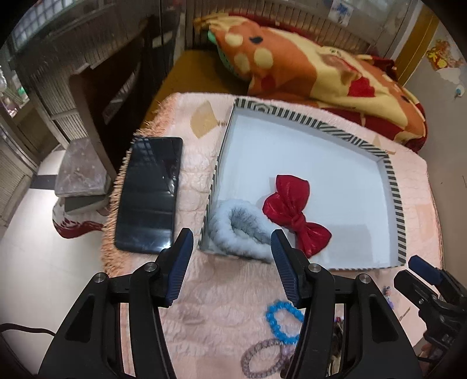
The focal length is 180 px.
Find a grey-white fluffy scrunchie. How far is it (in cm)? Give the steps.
Pixel: (236, 230)
Edges: (238, 256), (248, 201)
Size in the image = √((248 − 238)² + (256 − 201)²) = 56 px
Real size ≈ 5.3 cm
Distance = focal length × real size / size in the image = 180 × 5.3 / 56 = 17.0 cm
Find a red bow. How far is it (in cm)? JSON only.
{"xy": [295, 212], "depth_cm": 20.0}
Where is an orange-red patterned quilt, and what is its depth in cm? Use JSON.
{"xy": [321, 76], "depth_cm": 23.2}
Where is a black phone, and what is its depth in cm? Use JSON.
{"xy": [149, 192], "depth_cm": 20.4}
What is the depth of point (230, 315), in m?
0.165
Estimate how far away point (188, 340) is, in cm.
14.6
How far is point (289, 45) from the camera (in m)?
0.235
